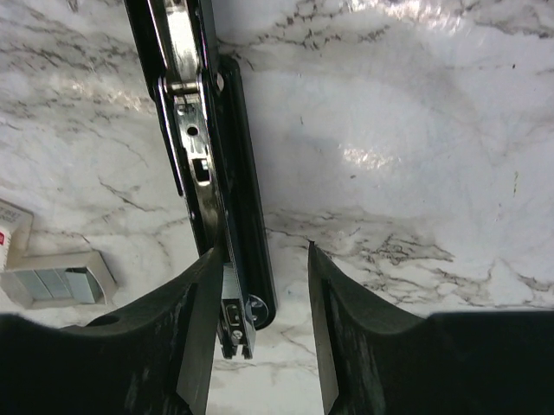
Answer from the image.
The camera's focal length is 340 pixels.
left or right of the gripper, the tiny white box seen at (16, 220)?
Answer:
Left
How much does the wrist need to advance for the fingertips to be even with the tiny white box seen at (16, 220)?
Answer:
1.0 in
